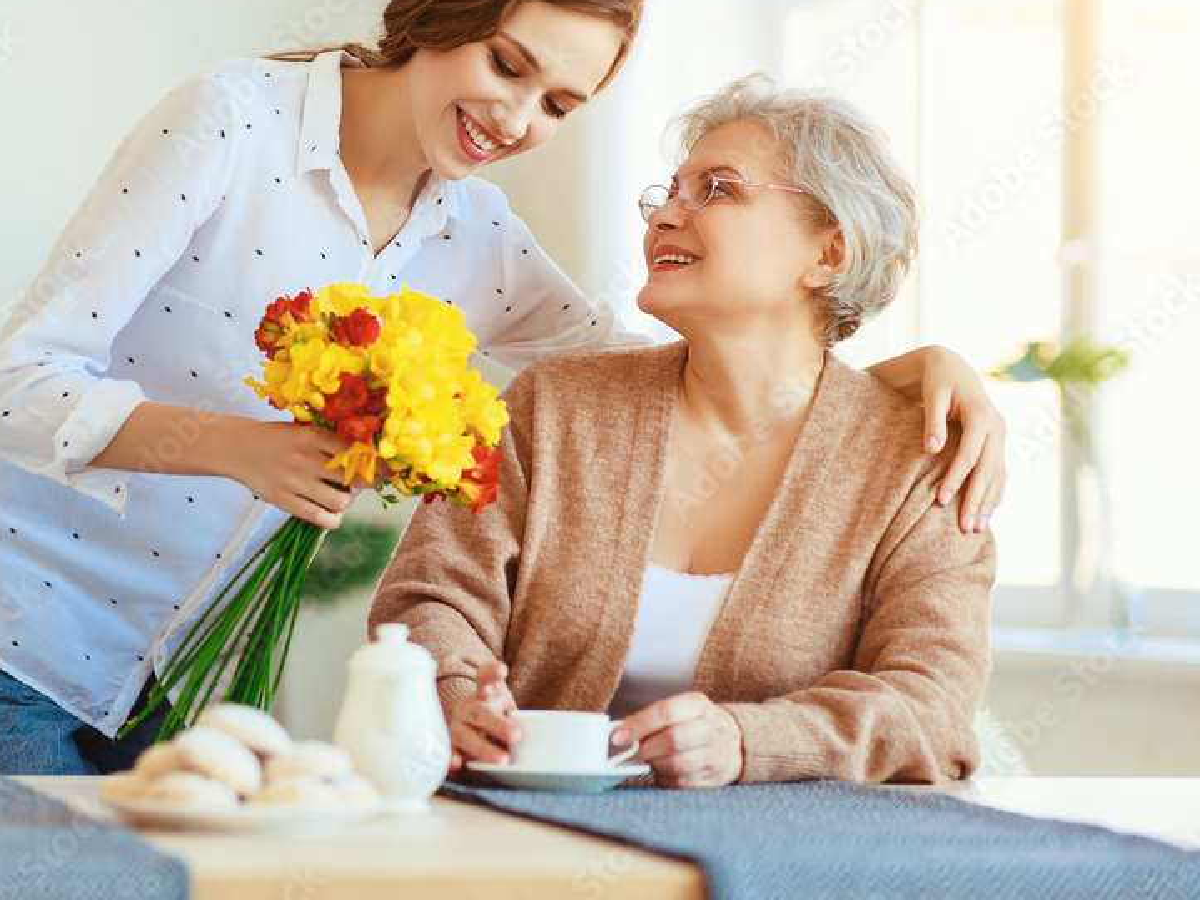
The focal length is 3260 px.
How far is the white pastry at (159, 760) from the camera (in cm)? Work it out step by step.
Edge pixels: (133, 769), (181, 755)
Real size ≈ 3.2 cm
Size in pixels = sqrt((181 - 133)^2 + (769 - 755)^2) = 50 px
Depth = focal length * real size / size in pixels = 3260 * 3.2 / 50 = 208.6 cm
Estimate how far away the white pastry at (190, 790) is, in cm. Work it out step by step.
Edge pixels: (146, 787), (239, 798)
Real size ≈ 5.9 cm
Size in pixels = sqrt((239 - 146)^2 + (798 - 787)^2) = 94 px
Depth = focal length * real size / size in pixels = 3260 * 5.9 / 94 = 204.6 cm
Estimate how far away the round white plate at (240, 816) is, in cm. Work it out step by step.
Edge pixels: (105, 807), (380, 809)
Real size ≈ 17.3 cm
Size in pixels = sqrt((380 - 105)^2 + (809 - 807)^2) = 275 px
Depth = focal length * real size / size in pixels = 3260 * 17.3 / 275 = 205.1 cm
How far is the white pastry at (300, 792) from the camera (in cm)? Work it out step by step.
Edge pixels: (248, 799), (341, 798)
Real size ≈ 5.9 cm
Size in pixels = sqrt((341 - 248)^2 + (799 - 798)^2) = 93 px
Depth = focal length * real size / size in pixels = 3260 * 5.9 / 93 = 206.8 cm
